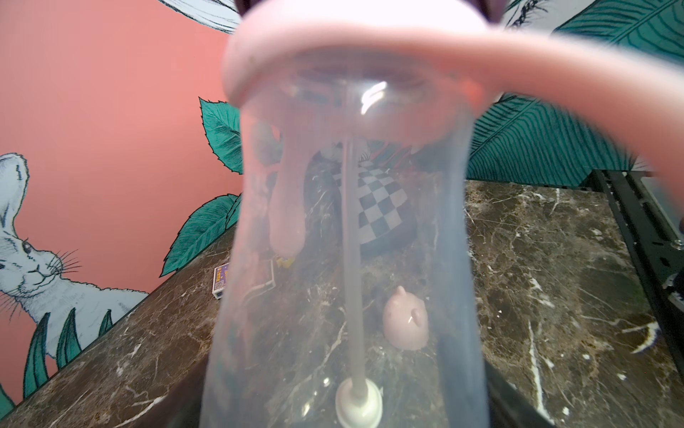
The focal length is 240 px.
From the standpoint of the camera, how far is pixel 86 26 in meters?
0.38

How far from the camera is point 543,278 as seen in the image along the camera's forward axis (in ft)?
1.12

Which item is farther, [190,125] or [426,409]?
[190,125]

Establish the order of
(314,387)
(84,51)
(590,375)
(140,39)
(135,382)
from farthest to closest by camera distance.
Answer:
(140,39) → (84,51) → (135,382) → (590,375) → (314,387)

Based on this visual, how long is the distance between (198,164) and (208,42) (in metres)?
0.26

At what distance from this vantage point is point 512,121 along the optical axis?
53.0 centimetres

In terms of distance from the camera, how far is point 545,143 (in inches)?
20.50

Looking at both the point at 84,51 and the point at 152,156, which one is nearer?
the point at 84,51

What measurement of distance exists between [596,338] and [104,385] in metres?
0.64

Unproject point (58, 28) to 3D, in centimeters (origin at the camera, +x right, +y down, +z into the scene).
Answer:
(-41.3, -24.9, 35.6)

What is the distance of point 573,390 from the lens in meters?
0.24

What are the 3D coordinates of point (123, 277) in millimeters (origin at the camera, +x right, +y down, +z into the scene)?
(-406, 125, 459)

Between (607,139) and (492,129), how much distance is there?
197 millimetres

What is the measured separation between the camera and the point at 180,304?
0.43 meters

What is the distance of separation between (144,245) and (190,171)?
167mm

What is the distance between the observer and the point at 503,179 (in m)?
0.60

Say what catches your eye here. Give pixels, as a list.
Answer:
- thin straw (350,259)
- pale pink handled collar (333,48)

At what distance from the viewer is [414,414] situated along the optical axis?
0.08 m
